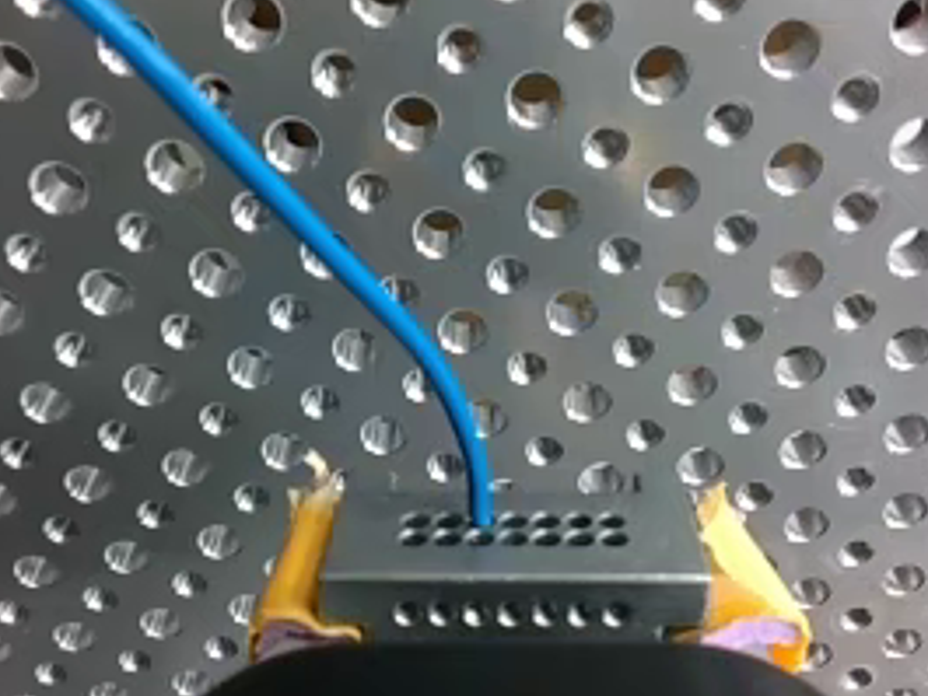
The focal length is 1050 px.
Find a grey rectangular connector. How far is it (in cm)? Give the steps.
Pixel: (586, 568)
Opposite edges: (327, 566), (705, 566)
Size in pixels = 705 - 327 = 378 px
Real size ~ 3.9 cm
Distance from the camera = focal length * real size / size in pixels = 1050 * 3.9 / 378 = 10.8 cm
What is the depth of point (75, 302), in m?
0.188
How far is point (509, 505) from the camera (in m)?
0.120
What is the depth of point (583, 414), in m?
0.206
